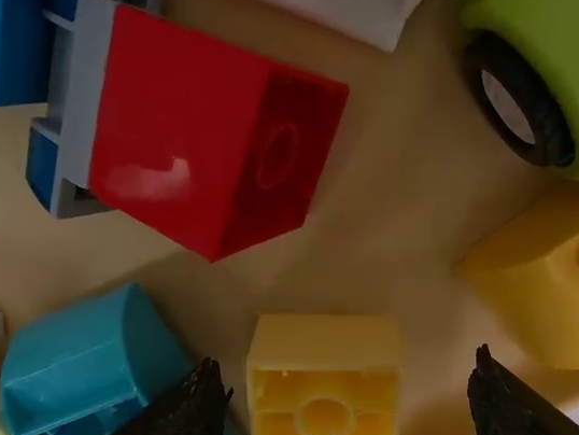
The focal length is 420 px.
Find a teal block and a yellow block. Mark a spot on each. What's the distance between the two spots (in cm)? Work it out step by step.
Teal block: pixel (94, 368), depth ≈ 8.7 cm
Yellow block: pixel (324, 398), depth ≈ 9.0 cm
Offset across the image ≈ 4.9 cm
Depth offset = 9.0 − 8.7 = 0.3 cm
Total distance = √(offset across the image² + depth offset²) = √(4.9² + 0.3²) = 4.9 cm
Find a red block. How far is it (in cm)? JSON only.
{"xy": [188, 141], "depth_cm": 6.6}
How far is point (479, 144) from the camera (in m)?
0.093
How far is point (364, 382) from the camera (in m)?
0.089
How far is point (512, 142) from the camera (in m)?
0.089
